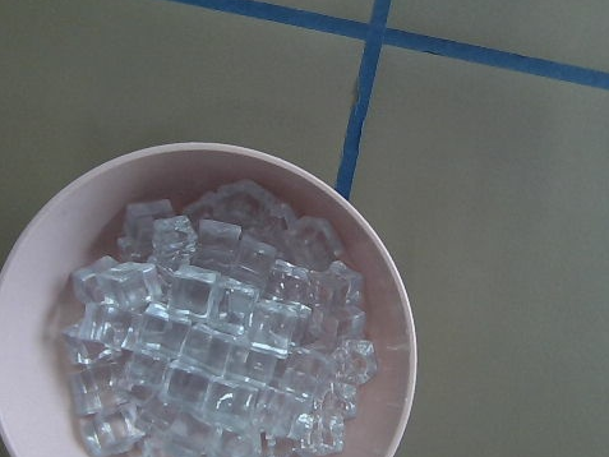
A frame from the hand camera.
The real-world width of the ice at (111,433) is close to 2.7 centimetres.
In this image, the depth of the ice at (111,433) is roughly 32.5 centimetres.
